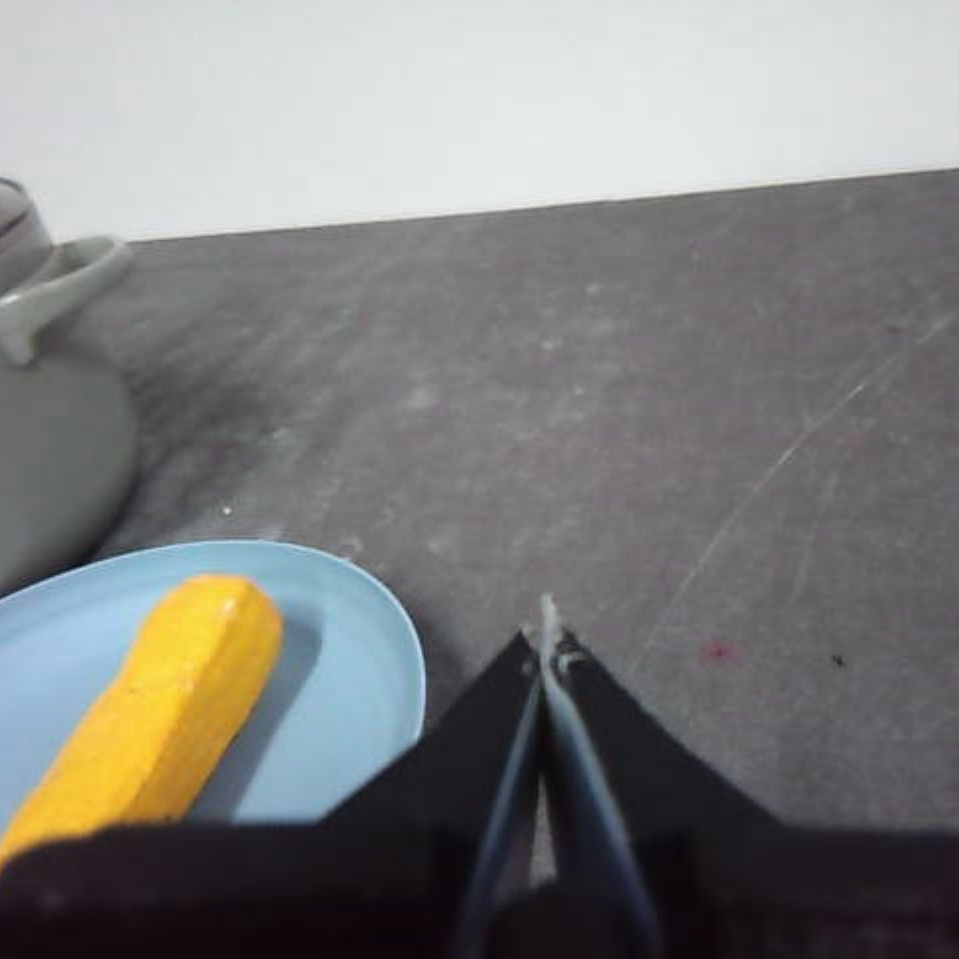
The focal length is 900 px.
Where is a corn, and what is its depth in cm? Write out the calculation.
Location: (152, 726)
Edges: (85, 716), (199, 792)
Span in pixels = √((199 − 85)² + (792 − 716)²) = 137 px
Real span ≈ 3.9 cm
Depth = focal length × real span ÷ span in pixels = 900 × 3.9 ÷ 137 = 25.6 cm
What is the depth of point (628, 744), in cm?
9.4
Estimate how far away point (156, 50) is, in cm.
73.0
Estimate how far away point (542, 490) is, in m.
0.390
